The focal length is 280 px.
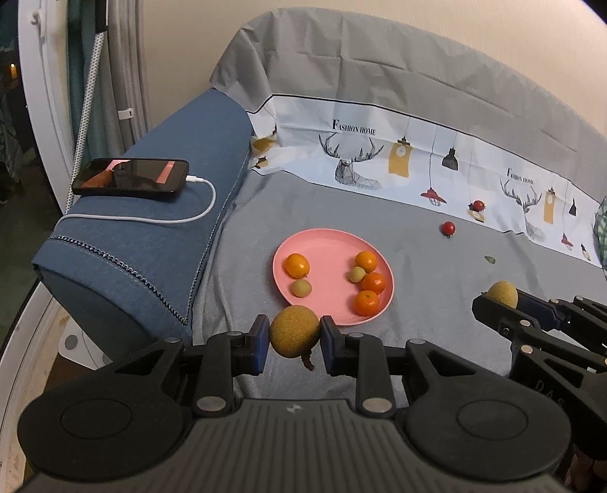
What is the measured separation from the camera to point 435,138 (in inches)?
27.69

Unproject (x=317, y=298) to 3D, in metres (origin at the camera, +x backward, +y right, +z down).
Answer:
(-0.429, 0.033, 0.069)

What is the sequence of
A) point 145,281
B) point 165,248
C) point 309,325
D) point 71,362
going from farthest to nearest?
point 71,362 → point 165,248 → point 145,281 → point 309,325

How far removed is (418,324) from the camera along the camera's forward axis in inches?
16.39

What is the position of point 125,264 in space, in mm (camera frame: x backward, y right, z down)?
(-250, -174, 11)

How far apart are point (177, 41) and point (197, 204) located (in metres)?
0.821

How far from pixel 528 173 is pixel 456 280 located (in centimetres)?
61.4

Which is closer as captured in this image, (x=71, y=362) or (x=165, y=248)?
(x=165, y=248)

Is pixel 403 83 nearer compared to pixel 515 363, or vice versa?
pixel 515 363

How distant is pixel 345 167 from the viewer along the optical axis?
711 mm

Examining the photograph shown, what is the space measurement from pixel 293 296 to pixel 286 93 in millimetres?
539

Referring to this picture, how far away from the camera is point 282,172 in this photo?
2.153ft

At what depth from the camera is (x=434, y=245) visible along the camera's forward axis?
0.561 m

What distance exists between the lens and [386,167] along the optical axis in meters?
0.735

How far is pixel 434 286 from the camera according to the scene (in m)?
0.478

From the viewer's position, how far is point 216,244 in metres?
0.457

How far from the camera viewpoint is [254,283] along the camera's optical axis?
427 millimetres

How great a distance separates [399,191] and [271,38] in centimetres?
53.1

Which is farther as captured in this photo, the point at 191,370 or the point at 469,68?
the point at 469,68

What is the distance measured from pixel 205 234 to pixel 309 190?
30.4cm

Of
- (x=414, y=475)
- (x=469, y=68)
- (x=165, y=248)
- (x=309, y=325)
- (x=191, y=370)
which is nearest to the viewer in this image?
(x=414, y=475)

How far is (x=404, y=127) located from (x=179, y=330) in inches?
28.95

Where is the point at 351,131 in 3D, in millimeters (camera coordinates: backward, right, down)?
(-716, 151, -336)
